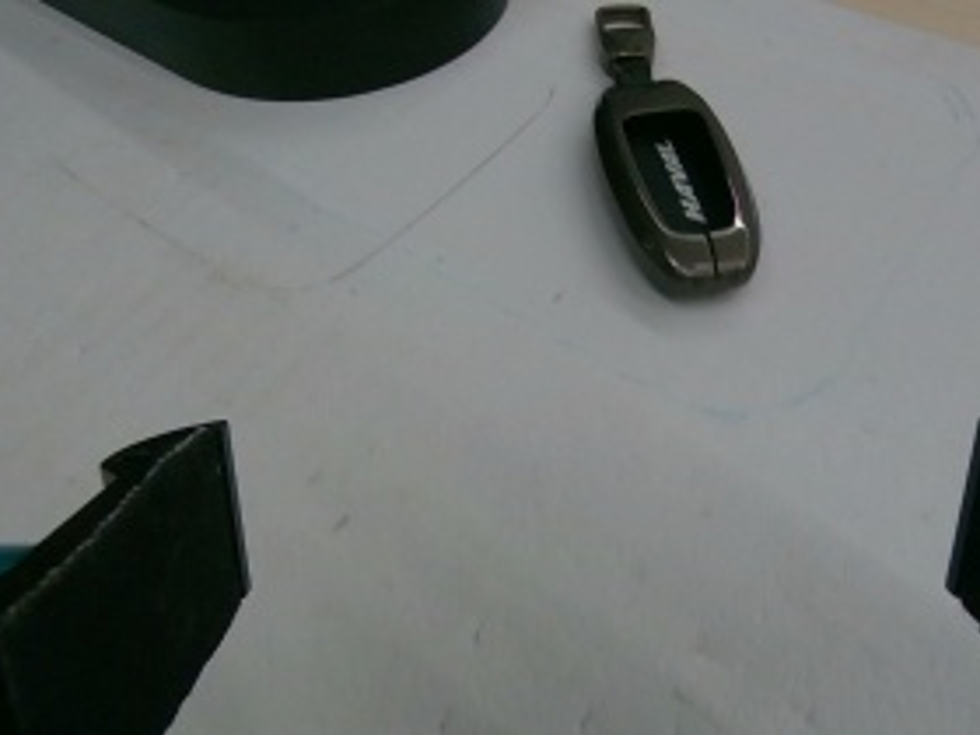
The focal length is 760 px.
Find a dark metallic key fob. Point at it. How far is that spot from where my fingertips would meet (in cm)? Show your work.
Where the fingertips would meet: at (574, 463), depth ≈ 11.2 cm
Dark metallic key fob: at (677, 180), depth ≈ 21.9 cm
Forward = object depth - fingertip depth = 21.9 - 11.2 = 10.7 cm
Right of the fingertips ≈ 3.8 cm
Down from the fingertips ≈ -7.5 cm
Distance = √(forward² + right² + down²) = √(10.7² + 3.8² + (-7.5)²) = 13.6 cm
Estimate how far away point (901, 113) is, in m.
0.260
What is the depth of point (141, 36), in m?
0.284
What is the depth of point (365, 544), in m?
0.176
